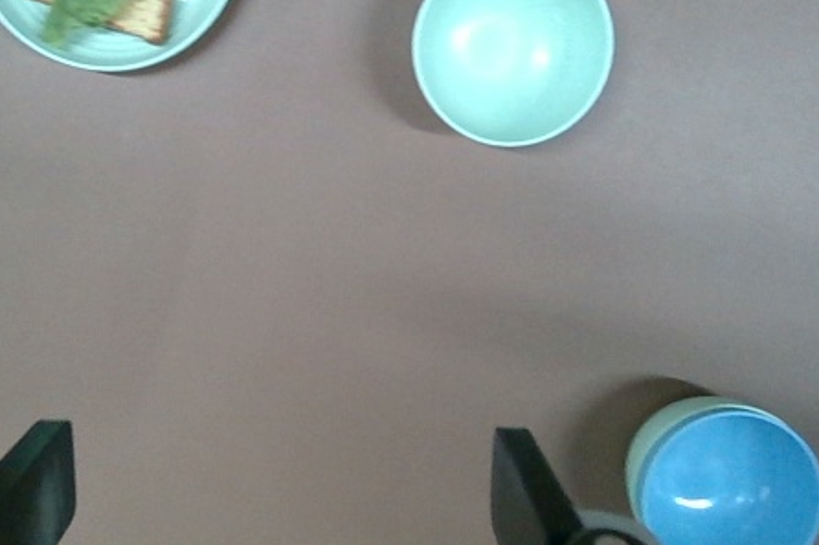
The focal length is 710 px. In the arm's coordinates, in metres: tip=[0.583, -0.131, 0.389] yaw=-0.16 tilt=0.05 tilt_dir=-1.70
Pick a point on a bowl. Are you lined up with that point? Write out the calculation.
Bowl: at (513, 32)
Where the gripper would land: (315, 209)
Gap right in the image ~ 0.149 m
Gap up in the image ~ 0.132 m
Image right, in the arm's axes = (cos(yaw), sin(yaw)) = (cos(-0.16), sin(-0.16)) = (0.987, -0.159)
Image up, in the arm's axes = (-sin(yaw), cos(yaw)) = (0.159, 0.987)
Move = gap right * image right + gap up * image up = 0.149 * (0.987, -0.159) + 0.132 * (0.159, 0.987) = (0.168, 0.107) m
Target = tip + move = (0.583, -0.131) + (0.168, 0.107) = (0.751, -0.024) m
Distance to move = sqrt(0.168**2 + 0.107**2) = 0.199 m
Lined up (within 0.02 m)? 0.199 >= 0.02, so no
